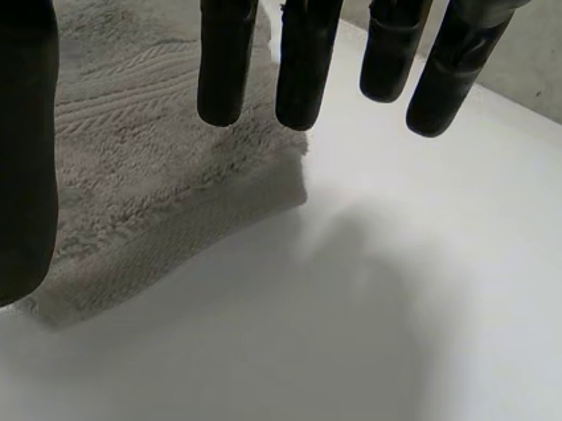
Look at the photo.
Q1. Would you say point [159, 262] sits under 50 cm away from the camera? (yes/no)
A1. yes

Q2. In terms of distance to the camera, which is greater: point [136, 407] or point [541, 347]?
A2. point [541, 347]

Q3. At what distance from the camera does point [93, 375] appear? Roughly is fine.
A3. 21 cm

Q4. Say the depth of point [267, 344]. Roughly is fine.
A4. 25 cm

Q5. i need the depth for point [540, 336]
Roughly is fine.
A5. 30 cm

